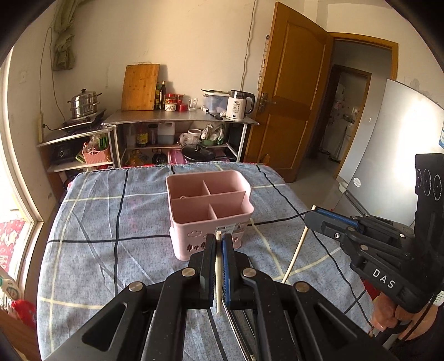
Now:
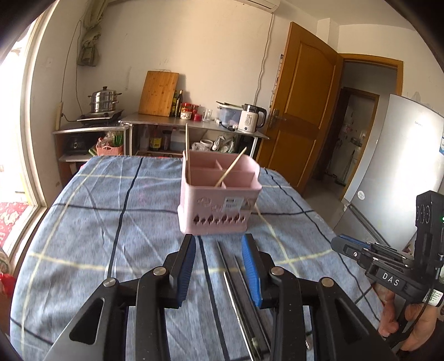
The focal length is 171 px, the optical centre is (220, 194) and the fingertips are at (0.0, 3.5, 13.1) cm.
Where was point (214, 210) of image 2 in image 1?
[206, 238]
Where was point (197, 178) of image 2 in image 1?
[185, 209]
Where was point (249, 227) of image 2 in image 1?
[243, 242]
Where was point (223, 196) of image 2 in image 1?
[213, 226]
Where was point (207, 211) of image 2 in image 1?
[199, 240]
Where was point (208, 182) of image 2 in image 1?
[197, 211]
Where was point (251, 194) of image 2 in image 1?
[243, 218]
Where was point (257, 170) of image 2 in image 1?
[247, 189]
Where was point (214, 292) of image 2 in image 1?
[213, 318]
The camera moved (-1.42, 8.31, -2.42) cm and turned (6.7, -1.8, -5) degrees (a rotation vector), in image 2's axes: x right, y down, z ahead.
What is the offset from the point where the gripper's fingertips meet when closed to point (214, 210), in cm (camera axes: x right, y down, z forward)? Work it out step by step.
In image 1: (206, 238)
Lens distortion: small
With the camera's turn undone = (206, 238) rotated by (-6.7, 1.8, 5) degrees = (206, 259)
Shift in y = 259 - 210 = 49 px
Pixels from centre = 259 - 194 = 65 px
Depth = (focal length · move down - pixels from centre · move ahead) / shift = (171 · 8.31 - 65 · (-2.42)) / 49 = (1421.01 - (-157.3)) / 49 = 1578.31 / 49 = 32.2 cm
Right of the camera = (x - centre x) · depth / focal length = (214 - 220) · 32.2 / 171 = -1.1 cm
Down from the camera = (y - centre y) · depth / focal length = (210 - 194) · 32.2 / 171 = 3.0 cm
Offset = (right, down, depth) - fingertips = (-1.1, 3.0, 32.2) - (0.0, 3.5, 13.1) = (-1.1, -0.5, 19.1) cm
If I closed now, would that point be between the fingertips? no
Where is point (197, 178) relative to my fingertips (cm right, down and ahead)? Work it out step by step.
In image 1: (185, 209)
Lens distortion: small
With the camera's turn undone = (185, 209) rotated by (-6.7, 1.8, 5) degrees = (188, 226)
Shift in y = 226 - 178 = 48 px
Pixels from centre = 226 - 194 = 32 px
Depth = (focal length · move down - pixels from centre · move ahead) / shift = (171 · 8.31 - 32 · (-2.42)) / 48 = (1421.01 - (-77.44)) / 48 = 1498.45 / 48 = 31.2 cm
Right of the camera = (x - centre x) · depth / focal length = (197 - 220) · 31.2 / 171 = -4.2 cm
Down from the camera = (y - centre y) · depth / focal length = (178 - 194) · 31.2 / 171 = -2.9 cm
Offset = (right, down, depth) - fingertips = (-4.2, -2.9, 31.2) - (0.0, 3.5, 13.1) = (-4.2, -6.4, 18.1) cm
If I closed now, would that point be between the fingertips? no
